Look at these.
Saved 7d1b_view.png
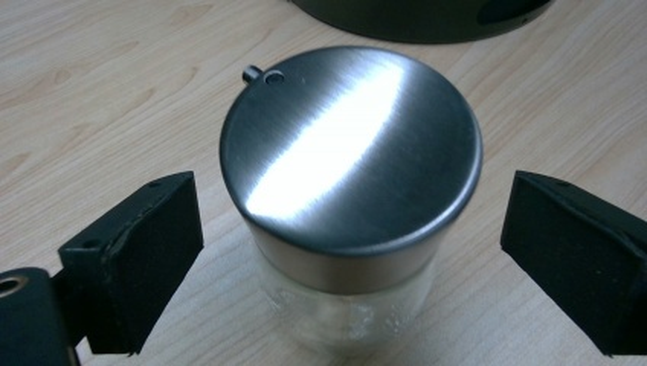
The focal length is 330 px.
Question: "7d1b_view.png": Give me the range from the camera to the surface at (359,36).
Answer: Around 24.4 cm.

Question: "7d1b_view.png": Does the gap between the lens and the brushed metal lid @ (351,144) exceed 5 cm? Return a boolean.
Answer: True

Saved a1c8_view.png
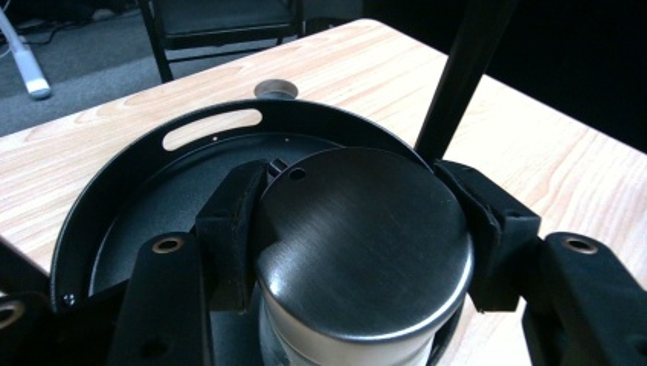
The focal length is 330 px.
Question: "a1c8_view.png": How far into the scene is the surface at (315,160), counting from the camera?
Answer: Around 9.2 cm.

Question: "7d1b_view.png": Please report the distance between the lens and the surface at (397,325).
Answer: Around 14.3 cm.

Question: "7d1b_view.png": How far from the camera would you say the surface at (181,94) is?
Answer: Around 22.1 cm.

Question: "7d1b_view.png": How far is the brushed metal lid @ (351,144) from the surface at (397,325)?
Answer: Around 10.4 cm.

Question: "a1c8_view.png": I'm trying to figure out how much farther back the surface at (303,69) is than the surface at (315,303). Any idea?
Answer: Around 34.4 cm.

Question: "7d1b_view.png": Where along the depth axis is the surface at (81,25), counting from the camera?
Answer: Around 26.7 cm.

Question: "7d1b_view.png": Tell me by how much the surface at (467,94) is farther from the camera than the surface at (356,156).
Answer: Around 14.0 cm.

